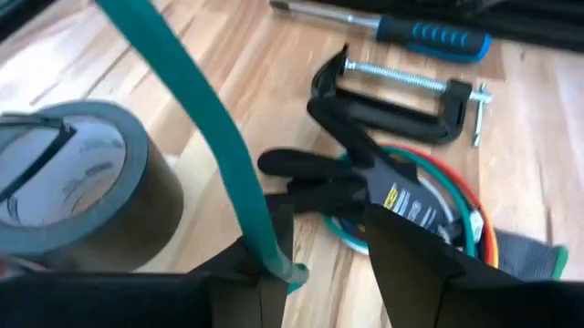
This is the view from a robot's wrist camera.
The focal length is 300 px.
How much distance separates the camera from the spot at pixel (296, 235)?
~23.3 cm
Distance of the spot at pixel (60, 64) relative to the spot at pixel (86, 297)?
~39.9 cm
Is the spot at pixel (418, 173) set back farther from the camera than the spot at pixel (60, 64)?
No
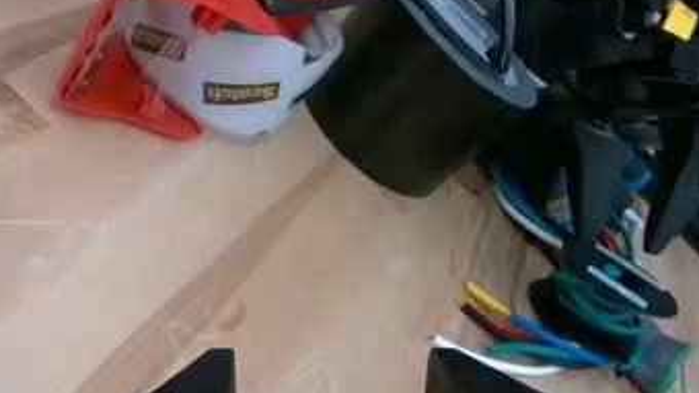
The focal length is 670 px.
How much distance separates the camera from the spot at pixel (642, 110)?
~40.4 cm
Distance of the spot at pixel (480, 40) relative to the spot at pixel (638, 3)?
~8.5 cm
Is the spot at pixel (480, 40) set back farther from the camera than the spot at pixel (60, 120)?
Yes
